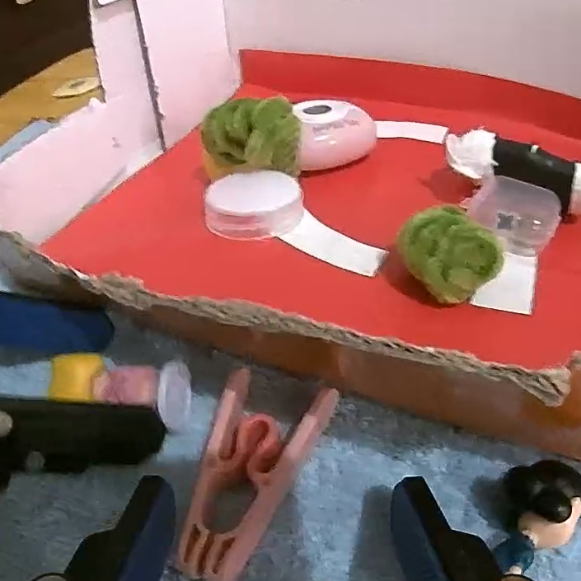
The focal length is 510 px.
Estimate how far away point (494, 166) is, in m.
0.182
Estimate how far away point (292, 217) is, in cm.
18.7
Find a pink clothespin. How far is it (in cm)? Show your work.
Location: (244, 449)
Endpoints: (202, 460), (287, 492)
Size in pixels = sqrt((287 - 202)^2 + (492 - 460)^2) = 91 px
Actual size ≈ 2.4 cm
Distance = focal length * actual size / size in pixels = 510 * 2.4 / 91 = 13.5 cm
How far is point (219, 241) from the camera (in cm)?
18.8
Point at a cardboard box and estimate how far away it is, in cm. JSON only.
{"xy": [180, 17], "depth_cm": 22.5}
